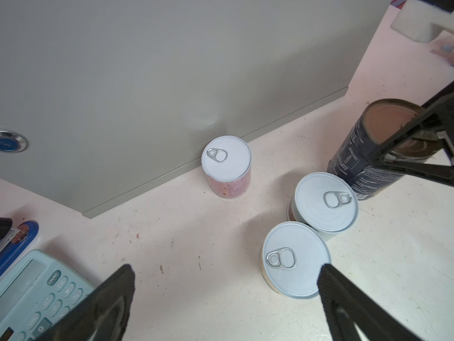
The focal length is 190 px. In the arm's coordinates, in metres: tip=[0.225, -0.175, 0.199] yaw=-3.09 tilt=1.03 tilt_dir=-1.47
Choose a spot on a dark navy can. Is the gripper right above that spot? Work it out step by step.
Dark navy can: pixel (350, 153)
Where the gripper would land: (234, 289)
Error right in the picture ≈ 0.147 m
Error up in the picture ≈ 0.128 m
Picture right, in the arm's axes = (cos(yaw), sin(yaw)) = (cos(-3.09), sin(-3.09)) = (-0.999, -0.052)
Picture up, in the arm's axes = (-sin(yaw), cos(yaw)) = (0.052, -0.999)
Move = error right × picture right + error up × picture up = 0.147 × (-0.999, -0.052) + 0.128 × (0.052, -0.999) = (-0.140, -0.136) m
Target = tip + move = (0.225, -0.175) + (-0.140, -0.136) = (0.085, -0.311) m
Distance to move = √((-0.140)² + (-0.136)²) = 0.195 m
Lined up (within 0.02 m)? 0.195 ≥ 0.02, so no
